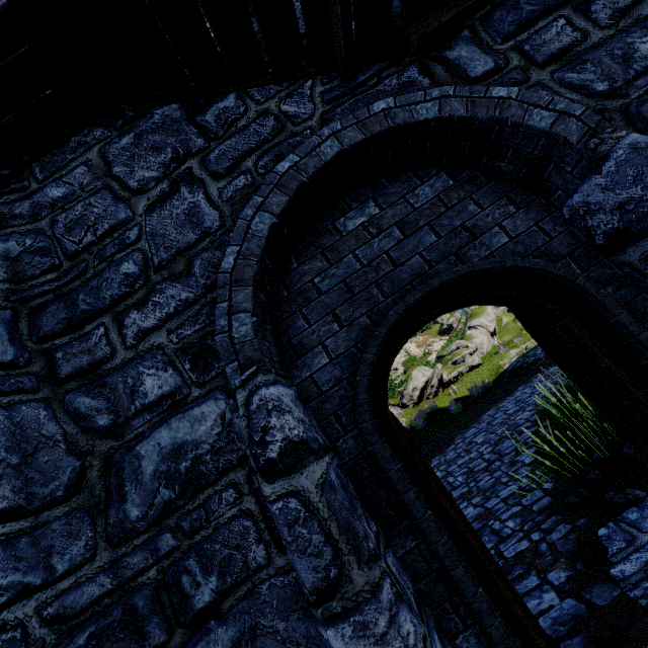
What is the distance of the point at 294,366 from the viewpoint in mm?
2879

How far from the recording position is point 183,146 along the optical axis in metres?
3.05

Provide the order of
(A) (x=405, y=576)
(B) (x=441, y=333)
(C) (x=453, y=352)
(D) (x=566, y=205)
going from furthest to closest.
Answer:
(B) (x=441, y=333) > (C) (x=453, y=352) > (D) (x=566, y=205) > (A) (x=405, y=576)

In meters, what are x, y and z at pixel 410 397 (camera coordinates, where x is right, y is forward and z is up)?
(4.76, 17.81, -4.04)

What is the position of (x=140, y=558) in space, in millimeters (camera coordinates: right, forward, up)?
(-1216, 2145, -1551)

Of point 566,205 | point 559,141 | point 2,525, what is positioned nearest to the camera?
point 2,525

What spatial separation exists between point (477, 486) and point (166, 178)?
23.7 feet

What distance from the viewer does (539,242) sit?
111 inches

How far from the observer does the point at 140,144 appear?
3.15 metres

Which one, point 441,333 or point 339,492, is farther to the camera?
point 441,333

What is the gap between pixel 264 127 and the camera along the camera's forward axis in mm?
2959

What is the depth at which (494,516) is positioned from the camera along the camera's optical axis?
16.4 ft

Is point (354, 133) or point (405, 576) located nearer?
point (405, 576)

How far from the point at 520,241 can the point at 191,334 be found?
2896mm

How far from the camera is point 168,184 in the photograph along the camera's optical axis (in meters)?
2.97

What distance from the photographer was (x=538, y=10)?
280cm

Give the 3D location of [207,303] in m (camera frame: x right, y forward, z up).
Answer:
(-0.94, 2.61, 0.17)

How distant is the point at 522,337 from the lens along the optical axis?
2081 centimetres

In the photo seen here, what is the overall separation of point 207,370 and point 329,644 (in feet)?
5.93

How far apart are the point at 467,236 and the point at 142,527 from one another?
11.2 ft

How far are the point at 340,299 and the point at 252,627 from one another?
2.39 m

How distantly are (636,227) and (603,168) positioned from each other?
49 centimetres
